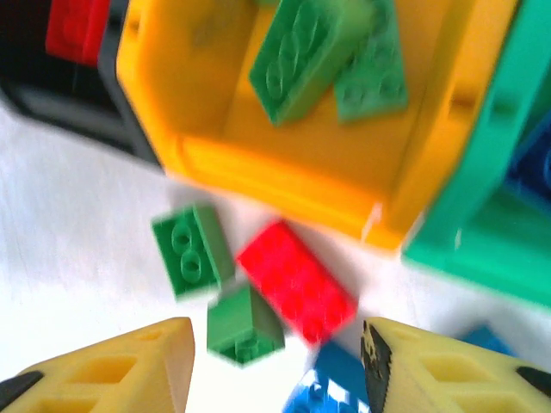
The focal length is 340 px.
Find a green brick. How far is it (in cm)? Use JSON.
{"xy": [314, 34], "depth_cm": 14.7}
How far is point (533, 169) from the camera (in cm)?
11.8
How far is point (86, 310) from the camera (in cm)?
24.6
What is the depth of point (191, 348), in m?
0.091
